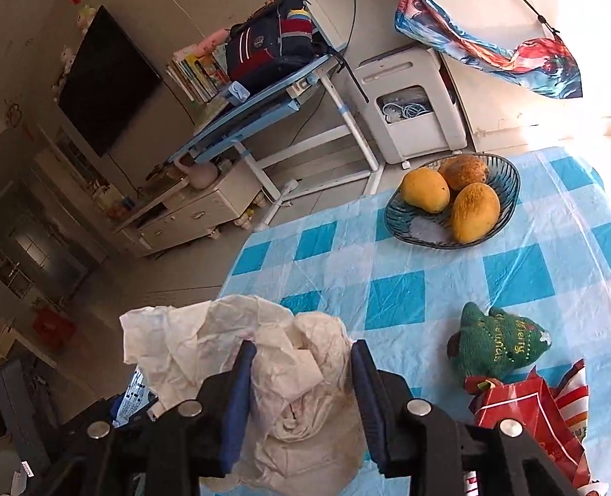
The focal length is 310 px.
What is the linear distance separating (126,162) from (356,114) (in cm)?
200.9

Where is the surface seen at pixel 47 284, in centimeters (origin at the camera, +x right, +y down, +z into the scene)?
(-407.8, 46.2, 362.8)

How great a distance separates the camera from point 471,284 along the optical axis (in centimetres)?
23.0

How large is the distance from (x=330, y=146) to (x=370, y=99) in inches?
19.07

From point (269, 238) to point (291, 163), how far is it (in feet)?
4.395

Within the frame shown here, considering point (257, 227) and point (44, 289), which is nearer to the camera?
point (257, 227)

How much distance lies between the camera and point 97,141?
2058mm

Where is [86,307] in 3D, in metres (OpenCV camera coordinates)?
(-2.538, 0.631, 2.905)

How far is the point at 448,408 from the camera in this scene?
0.559ft

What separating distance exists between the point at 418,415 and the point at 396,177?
125.0 cm

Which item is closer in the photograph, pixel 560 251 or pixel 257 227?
pixel 560 251

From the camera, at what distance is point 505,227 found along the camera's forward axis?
24.6 centimetres

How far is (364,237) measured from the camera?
0.352m

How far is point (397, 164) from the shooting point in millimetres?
1282

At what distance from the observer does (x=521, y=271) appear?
20.7 centimetres

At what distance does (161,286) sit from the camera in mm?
1860

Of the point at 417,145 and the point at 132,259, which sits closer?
the point at 417,145
